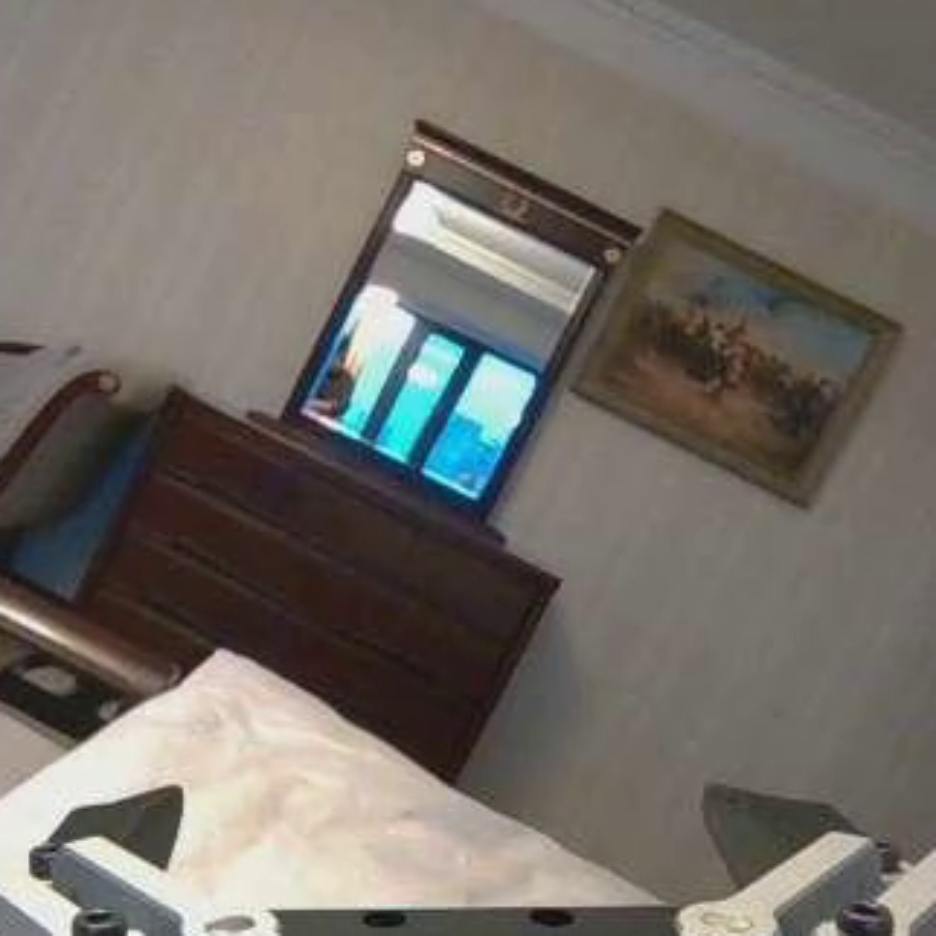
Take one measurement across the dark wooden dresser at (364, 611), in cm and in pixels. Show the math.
True size ≈ 110.6 cm
Endpoints: (128, 493), (505, 682)
Size in the image = √((505 - 128)² + (682 - 493)²) = 422 px
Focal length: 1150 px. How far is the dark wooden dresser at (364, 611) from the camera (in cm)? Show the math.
Distance = focal length · true size / size in the image = 1150 · 110.6 / 422 = 301.4 cm
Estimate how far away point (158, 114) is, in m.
3.401
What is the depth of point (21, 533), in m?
3.323
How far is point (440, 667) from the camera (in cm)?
300.0
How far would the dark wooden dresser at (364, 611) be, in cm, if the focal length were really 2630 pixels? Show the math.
Distance = focal length · true size / size in the image = 2630 · 110.6 / 422 = 689.3 cm
